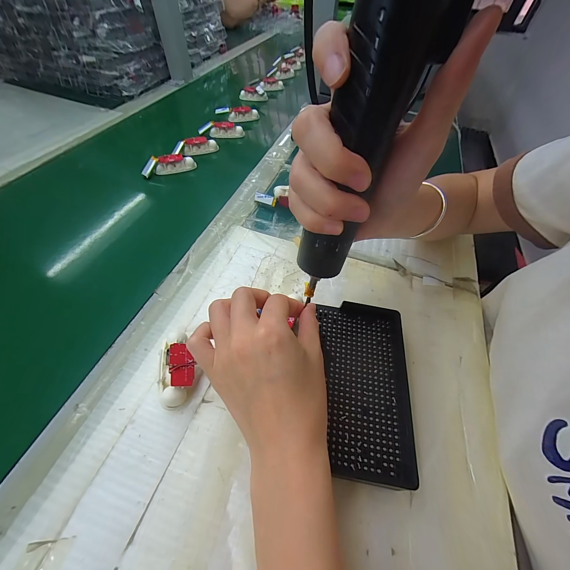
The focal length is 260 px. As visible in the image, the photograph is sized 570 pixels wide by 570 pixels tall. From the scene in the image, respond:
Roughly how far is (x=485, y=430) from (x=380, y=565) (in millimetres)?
132

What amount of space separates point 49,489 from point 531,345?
1.168 feet

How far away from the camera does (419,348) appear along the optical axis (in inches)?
9.98

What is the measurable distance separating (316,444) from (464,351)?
19.5 centimetres

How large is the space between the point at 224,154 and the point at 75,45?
0.38 metres

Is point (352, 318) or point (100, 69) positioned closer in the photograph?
point (352, 318)

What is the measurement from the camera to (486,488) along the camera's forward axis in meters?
0.19

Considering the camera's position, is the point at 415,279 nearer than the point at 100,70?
Yes

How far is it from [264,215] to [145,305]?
0.19m

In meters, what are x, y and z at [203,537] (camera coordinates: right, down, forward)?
(-0.052, 0.162, 0.165)

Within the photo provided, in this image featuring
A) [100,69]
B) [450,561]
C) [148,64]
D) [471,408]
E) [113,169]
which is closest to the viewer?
[450,561]

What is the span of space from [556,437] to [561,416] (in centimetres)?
1.4

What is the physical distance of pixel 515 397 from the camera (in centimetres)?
19.9

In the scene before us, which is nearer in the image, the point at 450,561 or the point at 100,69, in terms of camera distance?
the point at 450,561

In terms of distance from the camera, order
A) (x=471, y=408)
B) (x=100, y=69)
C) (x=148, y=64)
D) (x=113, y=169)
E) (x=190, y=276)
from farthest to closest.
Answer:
(x=113, y=169) → (x=148, y=64) → (x=100, y=69) → (x=190, y=276) → (x=471, y=408)

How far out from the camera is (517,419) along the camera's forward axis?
19.3 centimetres

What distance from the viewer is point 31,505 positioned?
167 mm

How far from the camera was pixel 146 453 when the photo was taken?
0.623ft

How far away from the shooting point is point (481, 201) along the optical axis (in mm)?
274

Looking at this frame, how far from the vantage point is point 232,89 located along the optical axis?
3.163ft

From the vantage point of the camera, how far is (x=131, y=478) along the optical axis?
18.1 cm

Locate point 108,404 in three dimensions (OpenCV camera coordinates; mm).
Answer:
(-141, 96, 207)

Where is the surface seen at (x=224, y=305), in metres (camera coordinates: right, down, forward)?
(-0.044, 0.015, 0.186)
